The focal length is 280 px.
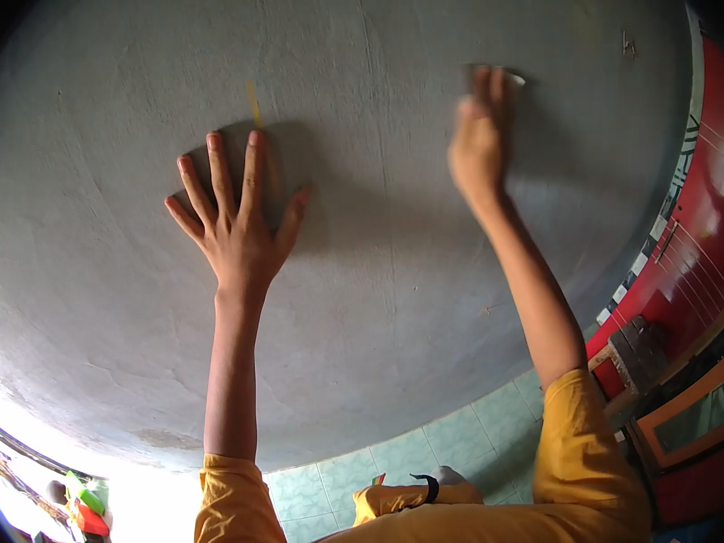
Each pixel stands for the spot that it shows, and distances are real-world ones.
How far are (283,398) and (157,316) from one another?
374mm

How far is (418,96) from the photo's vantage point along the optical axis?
9.81 inches

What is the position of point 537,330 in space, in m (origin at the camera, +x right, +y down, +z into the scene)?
(0.214, 0.070, 0.285)

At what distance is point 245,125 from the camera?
21.5 cm

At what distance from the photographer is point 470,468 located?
104.7 centimetres

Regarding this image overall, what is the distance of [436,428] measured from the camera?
1239mm

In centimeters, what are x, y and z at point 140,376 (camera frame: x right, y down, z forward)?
(-42.1, 19.5, 37.5)

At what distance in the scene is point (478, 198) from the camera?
298mm

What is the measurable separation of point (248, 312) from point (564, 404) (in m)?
0.354

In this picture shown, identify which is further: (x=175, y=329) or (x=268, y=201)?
(x=175, y=329)

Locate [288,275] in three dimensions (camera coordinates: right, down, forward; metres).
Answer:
(-0.095, 0.005, 0.356)

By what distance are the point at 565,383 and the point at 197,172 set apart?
1.469 ft

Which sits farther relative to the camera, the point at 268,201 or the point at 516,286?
the point at 516,286

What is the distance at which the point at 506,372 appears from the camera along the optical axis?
3.818ft

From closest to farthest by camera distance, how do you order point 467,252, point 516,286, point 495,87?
point 495,87 < point 516,286 < point 467,252

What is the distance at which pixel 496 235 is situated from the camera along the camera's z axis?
30.0 centimetres

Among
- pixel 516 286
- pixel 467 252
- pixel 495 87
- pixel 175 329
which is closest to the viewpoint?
pixel 495 87

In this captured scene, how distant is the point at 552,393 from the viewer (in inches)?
9.58

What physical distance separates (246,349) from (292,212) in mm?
158

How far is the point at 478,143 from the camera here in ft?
0.868

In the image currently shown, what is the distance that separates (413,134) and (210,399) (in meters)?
0.389

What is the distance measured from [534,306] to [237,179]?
35.3 centimetres

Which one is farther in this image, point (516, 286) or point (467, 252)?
point (467, 252)
